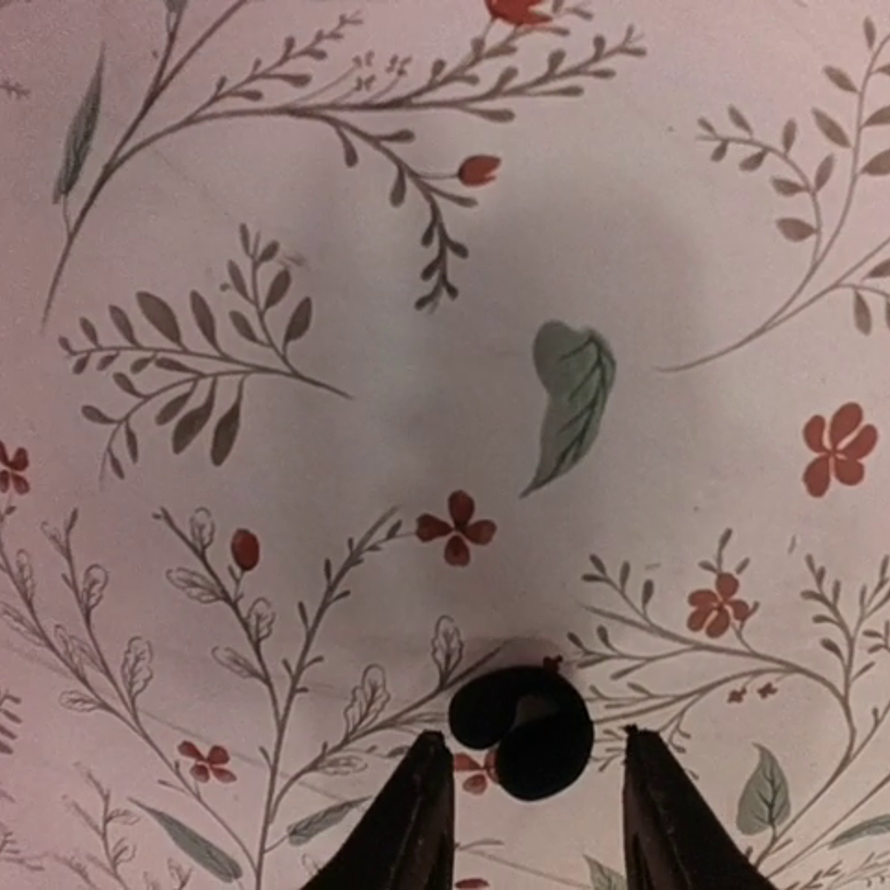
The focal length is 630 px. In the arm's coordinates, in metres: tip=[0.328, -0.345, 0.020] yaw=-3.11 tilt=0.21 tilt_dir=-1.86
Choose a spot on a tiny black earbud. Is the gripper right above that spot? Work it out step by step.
Tiny black earbud: at (529, 712)
Going straight down, the gripper lands at: (536, 721)
Error right in the picture ~ -0.001 m
Error up in the picture ~ 0.001 m
Picture right, in the arm's axes = (cos(yaw), sin(yaw)) = (cos(-3.11), sin(-3.11)) = (-1.000, -0.032)
Picture up, in the arm's axes = (-sin(yaw), cos(yaw)) = (0.032, -1.000)
Move = error right * picture right + error up * picture up = -0.001 * (-1.000, -0.032) + 0.001 * (0.032, -1.000) = (0.001, -0.001) m
Goal = tip + move = (0.328, -0.345) + (0.001, -0.001) = (0.329, -0.346) m
Distance to move = sqrt(0.001**2 + (-0.001)**2) = 0.001 m
Lined up (within 0.02 m)? 0.001 < 0.02, so yes
